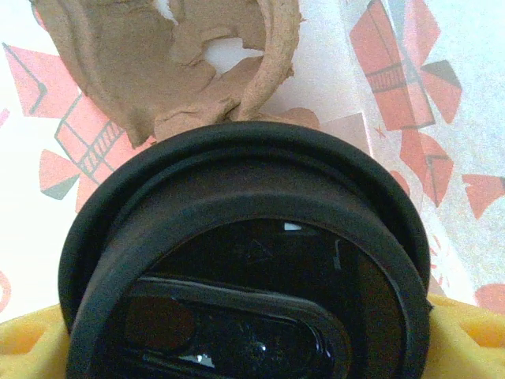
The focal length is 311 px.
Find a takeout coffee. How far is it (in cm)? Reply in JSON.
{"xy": [244, 260], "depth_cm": 6.6}
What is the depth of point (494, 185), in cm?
17.8
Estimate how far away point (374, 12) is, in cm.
14.8
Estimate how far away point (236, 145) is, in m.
0.073
